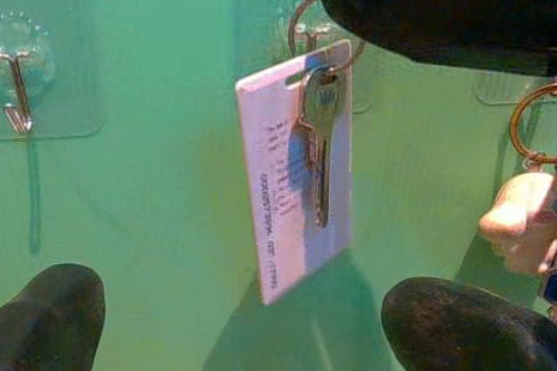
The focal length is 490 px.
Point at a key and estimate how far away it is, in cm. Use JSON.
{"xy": [323, 87], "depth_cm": 15.2}
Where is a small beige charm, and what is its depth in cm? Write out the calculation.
Pixel: (526, 219)
Opposite edges: (505, 265), (546, 173)
Size in the image = √((546 − 505)² + (265 − 173)²) = 101 px
Actual size ≈ 3.7 cm
Depth = focal length × actual size / size in the image = 490 × 3.7 / 101 = 18.0 cm
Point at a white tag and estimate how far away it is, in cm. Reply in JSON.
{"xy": [294, 247], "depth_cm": 17.8}
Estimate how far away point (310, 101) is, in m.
0.151
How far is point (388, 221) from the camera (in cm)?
20.8
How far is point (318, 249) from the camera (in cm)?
18.7
